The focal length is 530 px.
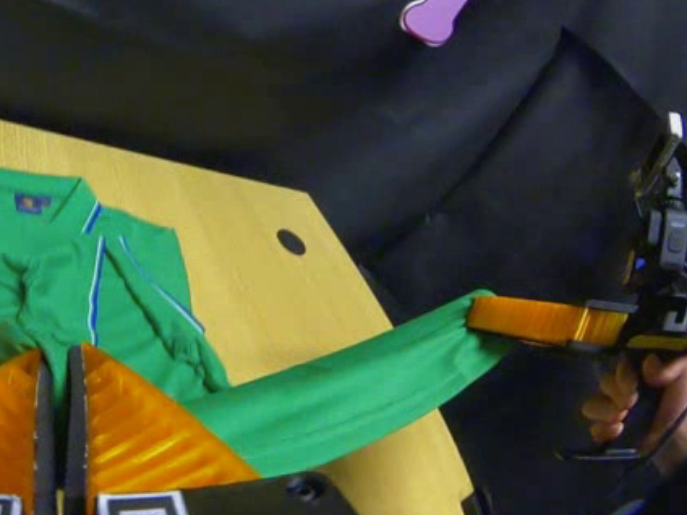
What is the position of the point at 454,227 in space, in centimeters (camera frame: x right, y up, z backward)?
(24.0, 5.7, -109.2)

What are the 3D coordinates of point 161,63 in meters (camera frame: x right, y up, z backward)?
(-0.198, 0.251, -0.526)

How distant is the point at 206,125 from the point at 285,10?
0.206m

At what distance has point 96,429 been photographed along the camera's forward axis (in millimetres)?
101

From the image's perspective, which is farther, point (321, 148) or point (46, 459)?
point (321, 148)

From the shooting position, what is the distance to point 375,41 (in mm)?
685

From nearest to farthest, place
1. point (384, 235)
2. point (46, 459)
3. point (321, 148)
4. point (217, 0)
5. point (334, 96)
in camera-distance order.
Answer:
point (46, 459)
point (217, 0)
point (334, 96)
point (321, 148)
point (384, 235)

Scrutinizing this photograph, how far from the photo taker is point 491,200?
1.054 m

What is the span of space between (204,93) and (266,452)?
0.537 m

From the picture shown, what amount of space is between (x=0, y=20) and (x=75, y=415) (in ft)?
1.589

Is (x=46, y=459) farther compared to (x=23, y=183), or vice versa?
(x=23, y=183)

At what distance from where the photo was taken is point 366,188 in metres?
0.968

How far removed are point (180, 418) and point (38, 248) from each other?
35.9cm

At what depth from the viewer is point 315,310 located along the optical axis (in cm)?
65.4

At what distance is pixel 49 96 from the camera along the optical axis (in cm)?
48.0

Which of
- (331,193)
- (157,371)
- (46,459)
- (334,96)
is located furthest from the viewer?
(331,193)

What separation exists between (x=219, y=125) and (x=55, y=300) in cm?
39.2

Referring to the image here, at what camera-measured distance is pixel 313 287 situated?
68.5 centimetres

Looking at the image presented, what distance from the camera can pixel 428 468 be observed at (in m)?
0.610

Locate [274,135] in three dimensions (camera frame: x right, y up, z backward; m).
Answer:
(-0.099, 0.202, -0.743)

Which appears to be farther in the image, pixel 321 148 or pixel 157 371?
pixel 321 148

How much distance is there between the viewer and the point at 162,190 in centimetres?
59.6

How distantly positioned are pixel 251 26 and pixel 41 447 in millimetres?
579
